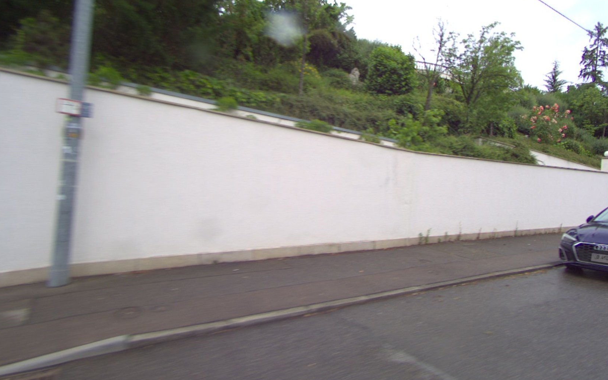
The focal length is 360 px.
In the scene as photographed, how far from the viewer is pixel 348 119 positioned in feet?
33.6

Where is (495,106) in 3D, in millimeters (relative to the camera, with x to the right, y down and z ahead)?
(6343, -2646, 11914)

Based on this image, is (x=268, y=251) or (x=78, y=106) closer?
(x=78, y=106)

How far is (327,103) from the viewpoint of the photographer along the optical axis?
997 cm

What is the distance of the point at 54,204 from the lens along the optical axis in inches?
200

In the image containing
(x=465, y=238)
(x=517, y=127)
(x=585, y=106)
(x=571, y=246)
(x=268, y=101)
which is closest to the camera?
(x=571, y=246)

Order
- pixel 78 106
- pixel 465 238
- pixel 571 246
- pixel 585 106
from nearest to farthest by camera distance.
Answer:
pixel 78 106, pixel 571 246, pixel 465 238, pixel 585 106

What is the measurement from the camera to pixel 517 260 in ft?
24.9

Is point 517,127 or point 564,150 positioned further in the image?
point 517,127

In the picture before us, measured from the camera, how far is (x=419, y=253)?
7871 mm

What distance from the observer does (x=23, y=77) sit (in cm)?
516

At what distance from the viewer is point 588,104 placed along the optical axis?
2505 centimetres

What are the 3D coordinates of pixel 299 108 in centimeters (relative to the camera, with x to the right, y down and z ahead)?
(-12, -207, 958)

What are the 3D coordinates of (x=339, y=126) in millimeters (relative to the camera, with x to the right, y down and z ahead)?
(998, -1700, 10185)

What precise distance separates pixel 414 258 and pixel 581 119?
30984 millimetres

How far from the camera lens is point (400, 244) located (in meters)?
8.85

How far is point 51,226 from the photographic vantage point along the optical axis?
513 centimetres

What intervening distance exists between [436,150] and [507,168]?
3.24m

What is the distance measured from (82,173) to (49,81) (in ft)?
4.34

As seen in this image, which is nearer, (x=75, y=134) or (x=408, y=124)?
(x=75, y=134)

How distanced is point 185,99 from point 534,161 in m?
12.0

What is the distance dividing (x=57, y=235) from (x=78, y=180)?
87cm

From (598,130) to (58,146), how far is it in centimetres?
3383
